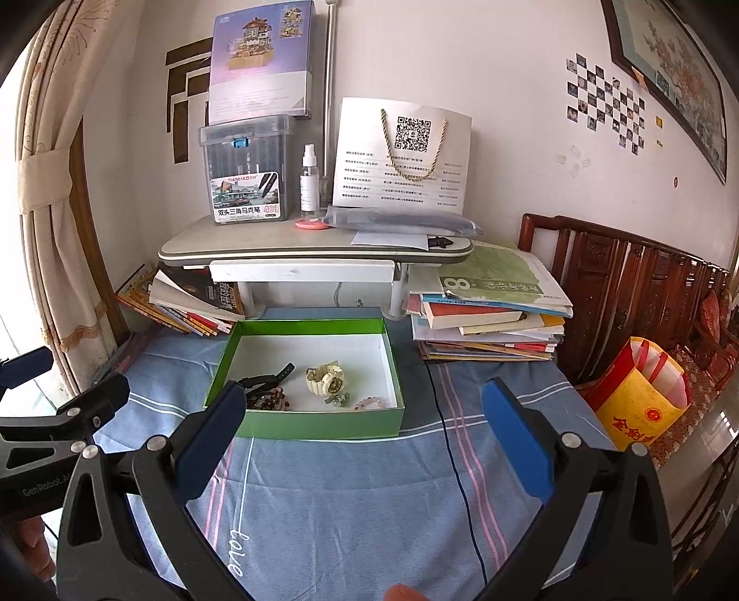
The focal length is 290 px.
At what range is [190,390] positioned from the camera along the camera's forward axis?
16.69 inches

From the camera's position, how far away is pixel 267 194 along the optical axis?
0.420 m

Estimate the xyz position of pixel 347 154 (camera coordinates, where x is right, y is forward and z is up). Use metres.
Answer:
(-0.030, 0.431, 0.243)

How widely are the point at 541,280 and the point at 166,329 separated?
2.686ft

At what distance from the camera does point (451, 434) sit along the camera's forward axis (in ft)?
1.258

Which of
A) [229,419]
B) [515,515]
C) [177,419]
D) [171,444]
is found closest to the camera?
[171,444]

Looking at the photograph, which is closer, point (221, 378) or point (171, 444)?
point (171, 444)

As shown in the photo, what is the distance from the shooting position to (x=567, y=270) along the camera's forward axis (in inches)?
27.03

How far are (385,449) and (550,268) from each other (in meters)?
0.673

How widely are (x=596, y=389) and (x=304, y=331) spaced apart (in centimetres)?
87.6

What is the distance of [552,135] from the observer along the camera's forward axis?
1.664ft

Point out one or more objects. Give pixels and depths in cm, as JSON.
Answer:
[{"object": "small greenish trinket", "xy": [337, 400], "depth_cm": 42.7}]

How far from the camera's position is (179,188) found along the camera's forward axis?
523 mm

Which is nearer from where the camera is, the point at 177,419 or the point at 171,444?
the point at 171,444

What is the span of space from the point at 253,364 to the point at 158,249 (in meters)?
0.430

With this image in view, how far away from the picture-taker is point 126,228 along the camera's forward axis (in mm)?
488

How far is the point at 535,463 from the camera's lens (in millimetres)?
64

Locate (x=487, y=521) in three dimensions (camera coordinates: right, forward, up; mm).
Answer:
(155, 257, -282)
